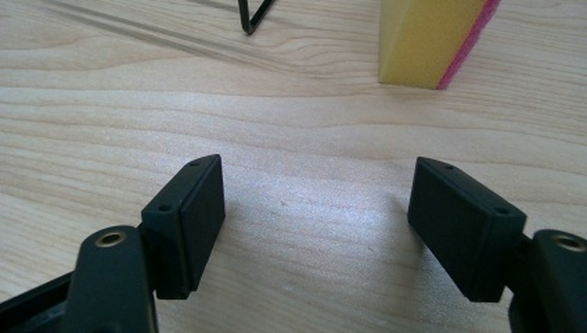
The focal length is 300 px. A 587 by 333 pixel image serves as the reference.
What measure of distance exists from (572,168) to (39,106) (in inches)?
8.63

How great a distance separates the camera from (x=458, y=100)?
0.431 ft

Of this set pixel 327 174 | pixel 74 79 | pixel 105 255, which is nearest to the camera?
pixel 105 255

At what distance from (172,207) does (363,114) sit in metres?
0.090

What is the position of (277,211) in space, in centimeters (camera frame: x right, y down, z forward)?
(-0.5, 1.6, 10.7)

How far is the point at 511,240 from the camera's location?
0.205 ft

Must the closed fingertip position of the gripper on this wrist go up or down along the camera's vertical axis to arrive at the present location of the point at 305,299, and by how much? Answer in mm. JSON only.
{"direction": "down", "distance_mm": 34}

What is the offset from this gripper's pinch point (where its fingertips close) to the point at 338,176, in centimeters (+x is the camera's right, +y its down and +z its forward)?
(0.8, -0.3, 0.1)

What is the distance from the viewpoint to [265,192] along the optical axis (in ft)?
0.361

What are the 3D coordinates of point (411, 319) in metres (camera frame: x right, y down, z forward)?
(0.036, 0.046, 0.090)

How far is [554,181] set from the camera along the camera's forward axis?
11.3 centimetres

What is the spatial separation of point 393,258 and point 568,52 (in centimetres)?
14.2

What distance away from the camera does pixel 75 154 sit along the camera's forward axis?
0.383 ft

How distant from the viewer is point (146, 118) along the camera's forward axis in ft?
0.412

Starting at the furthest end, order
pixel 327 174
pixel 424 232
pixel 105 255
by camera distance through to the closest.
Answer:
pixel 327 174 → pixel 424 232 → pixel 105 255

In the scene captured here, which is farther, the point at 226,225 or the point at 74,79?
the point at 74,79

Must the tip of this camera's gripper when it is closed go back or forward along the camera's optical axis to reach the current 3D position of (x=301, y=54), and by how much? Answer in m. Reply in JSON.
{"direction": "forward", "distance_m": 0.032}

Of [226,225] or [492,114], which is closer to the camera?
[226,225]

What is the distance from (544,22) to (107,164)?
0.221 metres

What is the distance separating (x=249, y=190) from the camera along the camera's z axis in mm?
110

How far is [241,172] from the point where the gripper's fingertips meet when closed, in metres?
0.029

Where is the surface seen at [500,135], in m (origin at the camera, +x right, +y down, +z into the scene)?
(0.085, -0.013, 0.123)

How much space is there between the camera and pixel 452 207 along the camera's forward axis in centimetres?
7.3

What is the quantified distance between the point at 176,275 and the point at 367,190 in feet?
0.233

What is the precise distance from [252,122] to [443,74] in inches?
3.23

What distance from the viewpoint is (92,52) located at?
145 mm

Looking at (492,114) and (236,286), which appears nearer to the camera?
(236,286)
